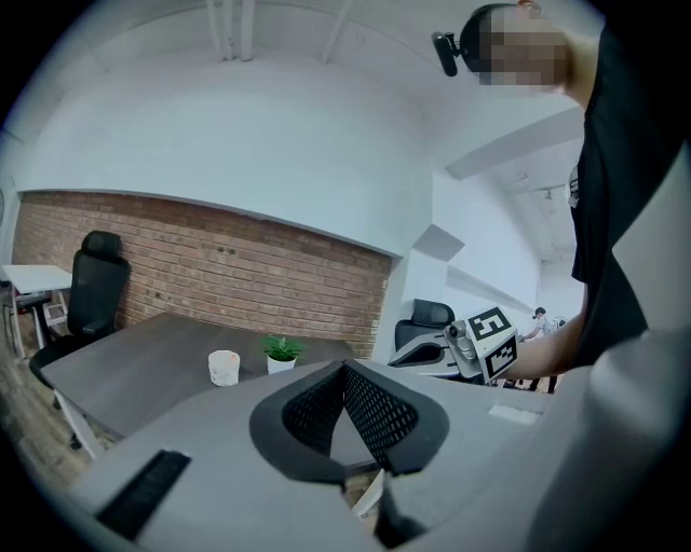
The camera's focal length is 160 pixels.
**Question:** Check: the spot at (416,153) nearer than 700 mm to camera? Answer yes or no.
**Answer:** no

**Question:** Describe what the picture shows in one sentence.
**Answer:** A fisheye view of an office shows a gripper in front of a dark table with a white cup and a small potted plant, a brick wall behind, and a person in a black top on the right holding another gripper with black-and-white markers.

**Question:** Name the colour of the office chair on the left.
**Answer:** Black

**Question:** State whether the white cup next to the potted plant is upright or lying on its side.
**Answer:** The white cup is standing upright.

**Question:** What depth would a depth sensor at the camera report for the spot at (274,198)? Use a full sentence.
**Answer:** The spot at (274,198) lies at roughly 782 mm from the camera.

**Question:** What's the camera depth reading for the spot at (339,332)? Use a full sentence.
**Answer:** The camera depth at the spot at (339,332) is 1079 mm.

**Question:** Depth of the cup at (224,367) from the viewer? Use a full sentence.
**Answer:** Seen from the camera, the cup at (224,367) lies at a depth of 378 mm.

